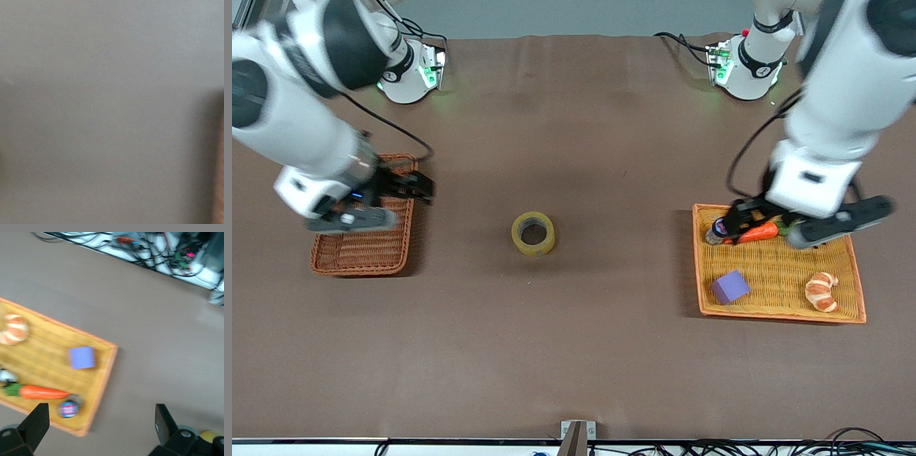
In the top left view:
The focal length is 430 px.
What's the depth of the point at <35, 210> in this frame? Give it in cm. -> Approximately 49.0 cm.
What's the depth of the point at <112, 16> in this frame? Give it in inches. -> Its depth is about 18.1 in.
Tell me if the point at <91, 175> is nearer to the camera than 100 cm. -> Yes.
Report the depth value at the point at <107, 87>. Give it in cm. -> Estimated at 47.0 cm.
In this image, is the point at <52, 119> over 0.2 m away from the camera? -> Yes.
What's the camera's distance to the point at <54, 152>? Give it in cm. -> It's about 48.1 cm away.
